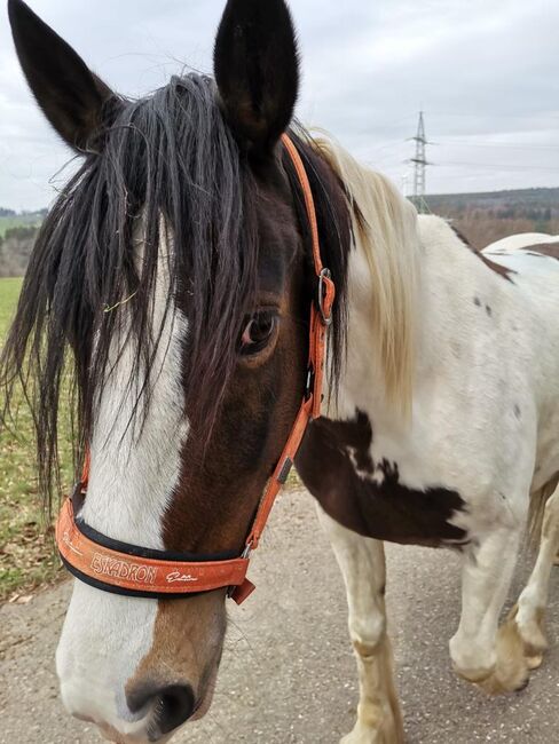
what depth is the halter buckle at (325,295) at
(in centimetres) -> about 94.8 centimetres
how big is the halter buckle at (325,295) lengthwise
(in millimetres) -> about 60 millimetres
